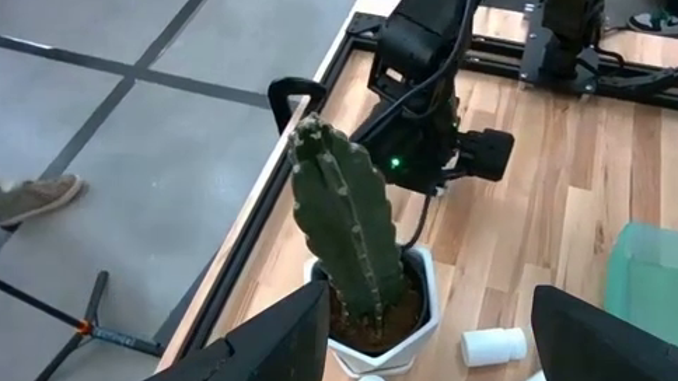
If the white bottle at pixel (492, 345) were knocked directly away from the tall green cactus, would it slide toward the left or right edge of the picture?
right
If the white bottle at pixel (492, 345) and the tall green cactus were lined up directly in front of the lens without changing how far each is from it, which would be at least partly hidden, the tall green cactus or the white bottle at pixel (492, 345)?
the white bottle
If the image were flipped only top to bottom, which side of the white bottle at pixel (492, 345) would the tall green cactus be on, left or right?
left
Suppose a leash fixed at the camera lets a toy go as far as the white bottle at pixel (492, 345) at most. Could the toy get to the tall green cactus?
yes
